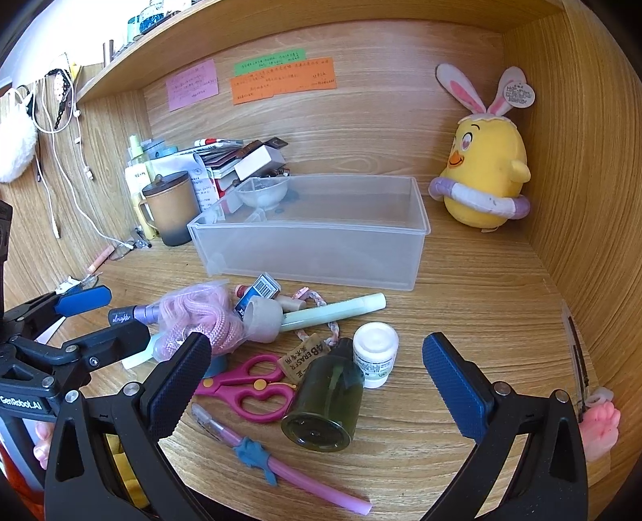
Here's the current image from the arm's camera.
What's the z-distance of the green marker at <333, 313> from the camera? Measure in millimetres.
216 mm.
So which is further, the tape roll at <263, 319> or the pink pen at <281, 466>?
The tape roll.
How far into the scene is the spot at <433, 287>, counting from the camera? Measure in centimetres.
24.8 cm.
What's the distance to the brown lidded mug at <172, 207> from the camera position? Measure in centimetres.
34.9 cm.
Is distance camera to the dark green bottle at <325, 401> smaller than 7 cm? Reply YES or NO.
NO.
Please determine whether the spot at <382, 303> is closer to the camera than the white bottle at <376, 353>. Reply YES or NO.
NO.
